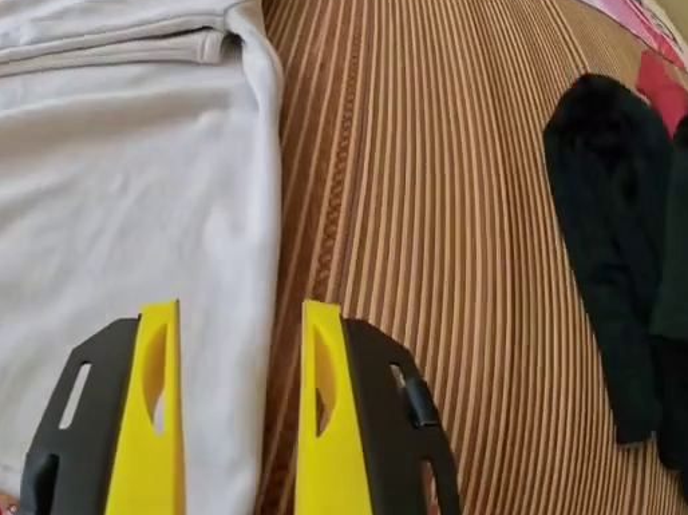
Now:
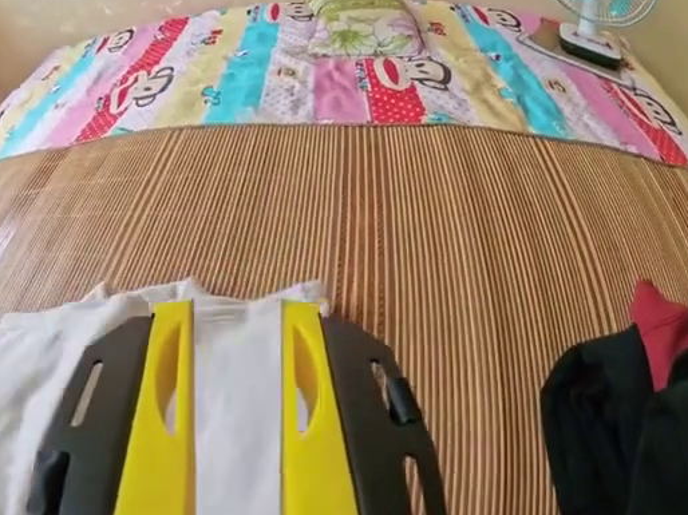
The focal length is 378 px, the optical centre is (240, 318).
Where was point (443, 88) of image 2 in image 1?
out of view
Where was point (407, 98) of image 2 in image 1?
out of view
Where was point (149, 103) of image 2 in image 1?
out of view
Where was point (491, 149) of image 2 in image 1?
out of view
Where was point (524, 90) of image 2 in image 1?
out of view
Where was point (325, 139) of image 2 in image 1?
out of view
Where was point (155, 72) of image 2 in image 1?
out of view
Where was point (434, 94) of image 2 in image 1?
out of view
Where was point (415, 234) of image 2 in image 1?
out of view
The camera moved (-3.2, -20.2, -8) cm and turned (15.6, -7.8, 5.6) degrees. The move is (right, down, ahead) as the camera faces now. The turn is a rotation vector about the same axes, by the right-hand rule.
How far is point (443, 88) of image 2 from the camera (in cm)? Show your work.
Match in image 1: out of view, so can't triangulate
Depth by eye ≈ 67.7 cm
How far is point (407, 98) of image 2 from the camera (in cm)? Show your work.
Match in image 1: out of view, so can't triangulate
Depth by eye ≈ 67.9 cm
